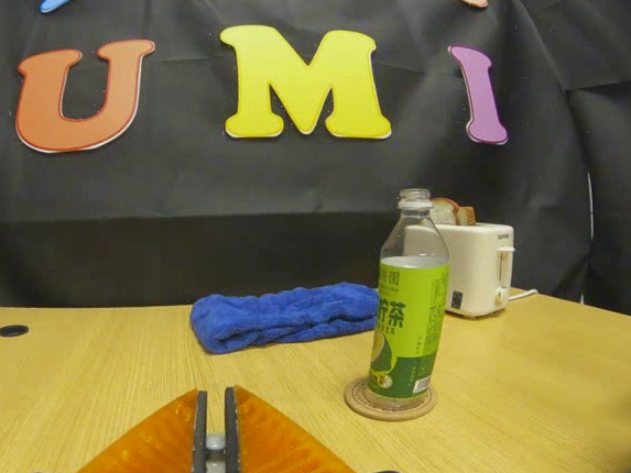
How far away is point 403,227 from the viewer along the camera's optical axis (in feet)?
0.89

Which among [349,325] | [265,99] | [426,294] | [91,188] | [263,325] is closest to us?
[426,294]

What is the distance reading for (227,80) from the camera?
0.63 m

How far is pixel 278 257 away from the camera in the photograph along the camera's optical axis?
0.64 m

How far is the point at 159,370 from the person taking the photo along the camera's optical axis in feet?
1.08

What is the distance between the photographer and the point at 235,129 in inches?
24.77

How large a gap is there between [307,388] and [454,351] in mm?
200

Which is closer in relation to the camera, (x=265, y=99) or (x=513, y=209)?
(x=265, y=99)

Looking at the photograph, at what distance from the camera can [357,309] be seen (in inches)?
19.44

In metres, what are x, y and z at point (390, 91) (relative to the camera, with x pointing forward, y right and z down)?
(0.712, 0.185, -0.356)

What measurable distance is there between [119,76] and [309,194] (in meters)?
0.48

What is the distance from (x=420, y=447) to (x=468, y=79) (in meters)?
0.87

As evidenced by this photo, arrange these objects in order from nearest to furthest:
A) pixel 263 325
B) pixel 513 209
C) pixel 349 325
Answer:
pixel 263 325
pixel 349 325
pixel 513 209

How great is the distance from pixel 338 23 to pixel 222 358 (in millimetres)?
815

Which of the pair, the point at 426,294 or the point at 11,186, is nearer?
the point at 426,294

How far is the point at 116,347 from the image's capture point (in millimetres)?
379

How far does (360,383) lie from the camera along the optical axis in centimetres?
32.1

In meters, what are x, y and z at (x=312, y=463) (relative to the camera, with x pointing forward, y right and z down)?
(0.087, 0.005, 0.077)

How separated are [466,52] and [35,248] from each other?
1.14m

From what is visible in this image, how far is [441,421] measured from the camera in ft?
0.81

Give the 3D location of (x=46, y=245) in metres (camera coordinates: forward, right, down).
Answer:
(0.504, -0.483, 0.015)

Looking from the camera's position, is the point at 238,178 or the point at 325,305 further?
the point at 238,178

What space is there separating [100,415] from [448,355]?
0.38m
